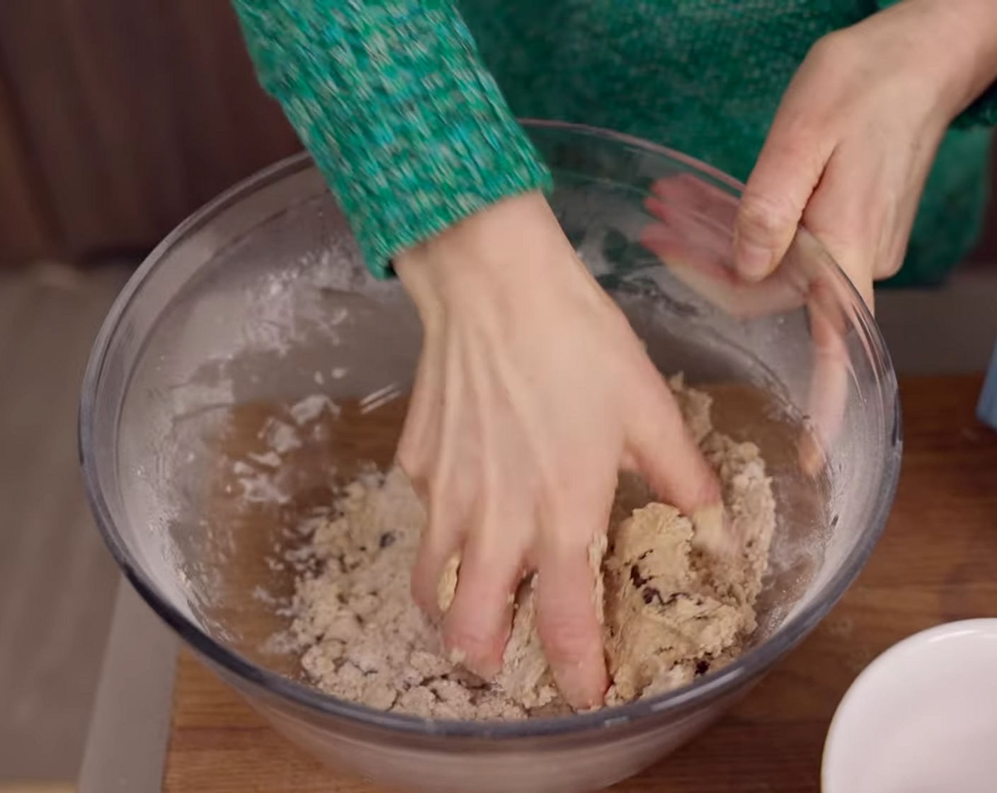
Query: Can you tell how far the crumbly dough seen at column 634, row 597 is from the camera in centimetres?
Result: about 69.8 centimetres
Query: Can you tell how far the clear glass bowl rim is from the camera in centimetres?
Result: about 59.1 centimetres
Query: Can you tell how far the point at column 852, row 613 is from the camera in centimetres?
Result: about 75.2 centimetres
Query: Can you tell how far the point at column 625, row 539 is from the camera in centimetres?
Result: about 70.5 centimetres
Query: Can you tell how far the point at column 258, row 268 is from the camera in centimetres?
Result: about 79.9 centimetres
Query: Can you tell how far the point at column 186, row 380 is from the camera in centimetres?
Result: about 77.8 centimetres
